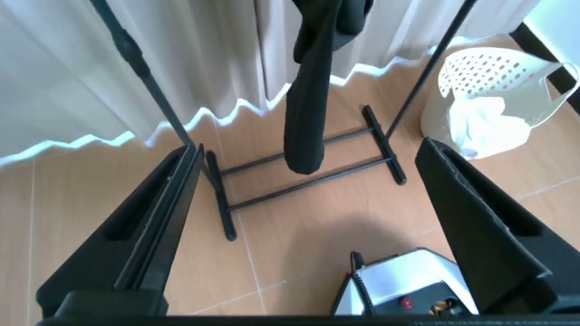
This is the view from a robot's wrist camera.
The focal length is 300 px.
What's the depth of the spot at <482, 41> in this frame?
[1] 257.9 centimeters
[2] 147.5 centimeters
2

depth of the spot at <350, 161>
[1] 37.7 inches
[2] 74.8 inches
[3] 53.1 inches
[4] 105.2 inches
3

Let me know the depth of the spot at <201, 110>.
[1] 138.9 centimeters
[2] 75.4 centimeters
1

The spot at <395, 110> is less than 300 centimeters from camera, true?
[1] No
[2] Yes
2

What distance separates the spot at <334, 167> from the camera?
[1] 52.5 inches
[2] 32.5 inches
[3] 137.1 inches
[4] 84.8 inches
1

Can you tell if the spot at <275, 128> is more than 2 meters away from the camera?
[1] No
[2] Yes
1

